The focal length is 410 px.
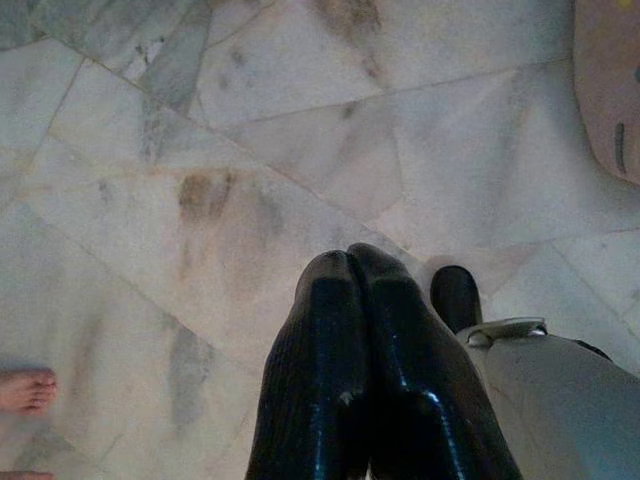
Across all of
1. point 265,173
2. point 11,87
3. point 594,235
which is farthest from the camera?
point 11,87

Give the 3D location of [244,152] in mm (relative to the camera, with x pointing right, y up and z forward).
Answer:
(-142, 154, 723)

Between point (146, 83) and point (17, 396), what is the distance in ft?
2.156

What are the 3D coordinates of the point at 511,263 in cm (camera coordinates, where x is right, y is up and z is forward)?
(29.0, -3.8, 62.6)

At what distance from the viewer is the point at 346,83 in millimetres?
686

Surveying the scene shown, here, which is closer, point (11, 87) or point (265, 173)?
point (265, 173)

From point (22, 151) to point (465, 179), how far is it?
880 millimetres

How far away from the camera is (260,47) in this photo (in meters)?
0.724

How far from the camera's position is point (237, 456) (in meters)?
0.715

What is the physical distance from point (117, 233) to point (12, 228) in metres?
0.256

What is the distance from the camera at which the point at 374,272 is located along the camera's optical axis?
0.252 feet

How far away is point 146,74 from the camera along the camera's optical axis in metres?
0.776

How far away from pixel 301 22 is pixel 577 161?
506 millimetres

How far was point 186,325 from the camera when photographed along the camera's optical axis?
2.420ft

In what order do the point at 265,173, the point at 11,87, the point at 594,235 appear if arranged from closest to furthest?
the point at 594,235, the point at 265,173, the point at 11,87

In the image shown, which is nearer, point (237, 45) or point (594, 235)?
point (594, 235)

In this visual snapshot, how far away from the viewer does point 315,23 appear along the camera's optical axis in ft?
2.301

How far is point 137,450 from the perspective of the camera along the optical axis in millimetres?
757

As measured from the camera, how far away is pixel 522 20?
0.630m

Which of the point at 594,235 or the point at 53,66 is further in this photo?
the point at 53,66

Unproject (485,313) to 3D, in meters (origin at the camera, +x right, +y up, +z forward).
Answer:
(0.252, -0.117, 0.632)

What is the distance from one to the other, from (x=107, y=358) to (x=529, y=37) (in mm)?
924

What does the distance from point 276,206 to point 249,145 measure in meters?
0.122
